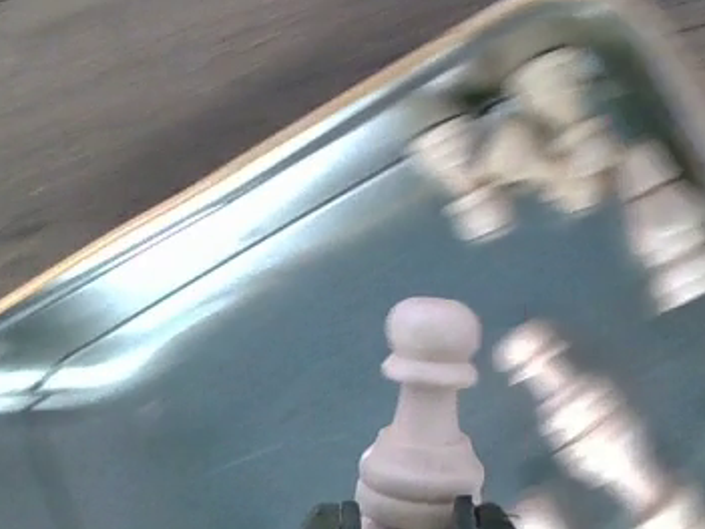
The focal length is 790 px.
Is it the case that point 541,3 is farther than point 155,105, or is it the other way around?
point 155,105

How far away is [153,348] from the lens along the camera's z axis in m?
0.217

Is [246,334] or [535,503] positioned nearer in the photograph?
[535,503]

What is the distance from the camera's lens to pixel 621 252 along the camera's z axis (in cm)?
18.4

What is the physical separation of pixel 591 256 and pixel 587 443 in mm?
45

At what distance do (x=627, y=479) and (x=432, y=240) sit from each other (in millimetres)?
73

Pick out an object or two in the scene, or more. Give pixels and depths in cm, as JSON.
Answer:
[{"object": "pale cream pawn", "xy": [424, 449], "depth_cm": 9.4}]

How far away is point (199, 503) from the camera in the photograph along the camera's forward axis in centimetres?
20.8

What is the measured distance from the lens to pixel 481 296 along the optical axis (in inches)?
7.60

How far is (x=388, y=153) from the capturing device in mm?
197

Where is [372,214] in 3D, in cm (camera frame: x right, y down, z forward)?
(0.5, -1.3, 20.3)

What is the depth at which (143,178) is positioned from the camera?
0.749 feet

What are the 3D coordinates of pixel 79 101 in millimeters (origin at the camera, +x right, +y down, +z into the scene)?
(-81, -49, 237)

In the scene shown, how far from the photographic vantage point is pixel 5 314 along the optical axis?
0.568 ft

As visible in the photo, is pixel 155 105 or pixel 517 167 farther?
pixel 155 105

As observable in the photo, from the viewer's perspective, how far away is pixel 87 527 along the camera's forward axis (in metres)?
0.217

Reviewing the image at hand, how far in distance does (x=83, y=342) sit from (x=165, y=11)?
99mm

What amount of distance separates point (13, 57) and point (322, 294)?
0.127 m
